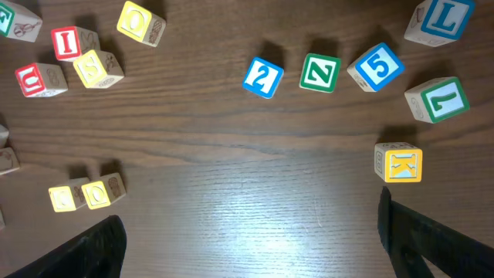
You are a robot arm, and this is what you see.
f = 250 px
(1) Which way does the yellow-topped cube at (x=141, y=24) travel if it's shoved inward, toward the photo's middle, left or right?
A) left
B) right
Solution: B
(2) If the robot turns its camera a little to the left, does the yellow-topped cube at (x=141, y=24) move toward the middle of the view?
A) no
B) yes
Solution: B
